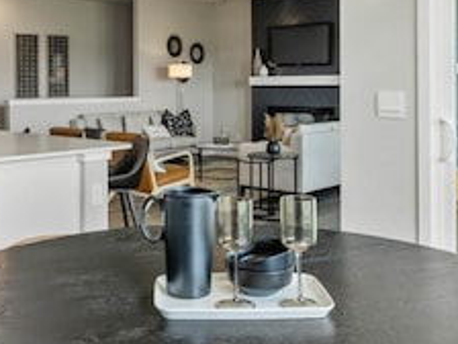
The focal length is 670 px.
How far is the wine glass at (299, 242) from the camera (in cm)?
122.5
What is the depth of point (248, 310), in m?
1.118
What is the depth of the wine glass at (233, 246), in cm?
121.2
